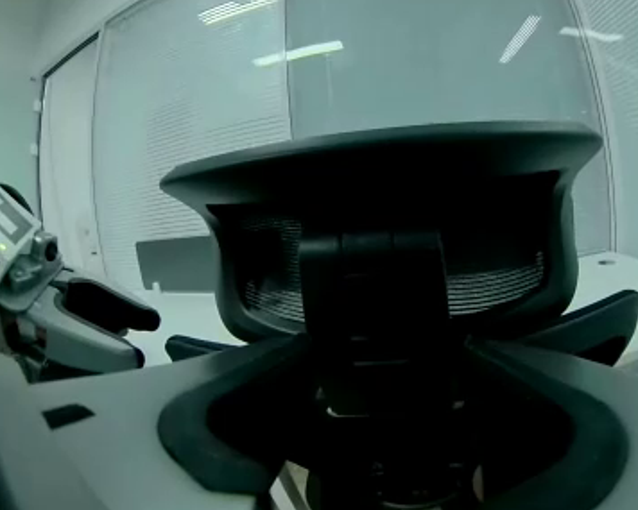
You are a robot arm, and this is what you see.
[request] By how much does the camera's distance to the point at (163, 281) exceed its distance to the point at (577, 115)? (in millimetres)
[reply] 636
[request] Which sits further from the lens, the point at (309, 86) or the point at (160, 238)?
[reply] point at (160, 238)
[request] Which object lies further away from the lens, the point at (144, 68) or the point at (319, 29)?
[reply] point at (144, 68)
